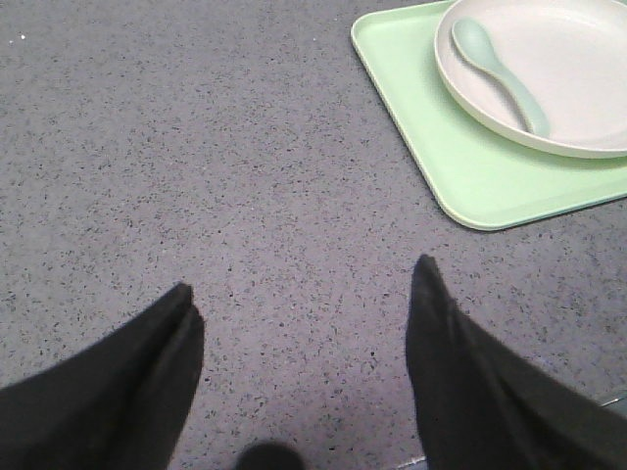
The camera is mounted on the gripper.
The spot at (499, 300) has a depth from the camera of 32 centimeters.
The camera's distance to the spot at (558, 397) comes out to 7 centimeters.
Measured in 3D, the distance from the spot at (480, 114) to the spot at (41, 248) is 34 centimeters.
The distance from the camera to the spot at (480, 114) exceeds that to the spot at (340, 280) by 5 centimeters.
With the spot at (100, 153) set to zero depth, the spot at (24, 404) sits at -33 centimeters.
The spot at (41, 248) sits 34 centimeters from the camera.
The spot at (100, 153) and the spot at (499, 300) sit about 32 centimeters from each other.
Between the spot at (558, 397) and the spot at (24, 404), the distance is 8 centimeters.
